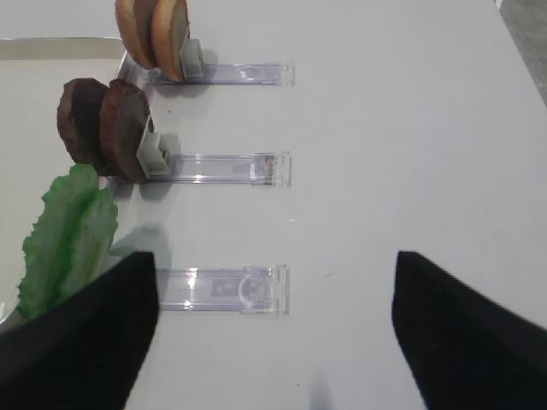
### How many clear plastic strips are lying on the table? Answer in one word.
Three

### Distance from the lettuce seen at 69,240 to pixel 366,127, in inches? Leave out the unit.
11.9

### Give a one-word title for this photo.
Ingredients

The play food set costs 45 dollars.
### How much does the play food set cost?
The play food set costs 45 dollars.

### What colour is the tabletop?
The tabletop is white.

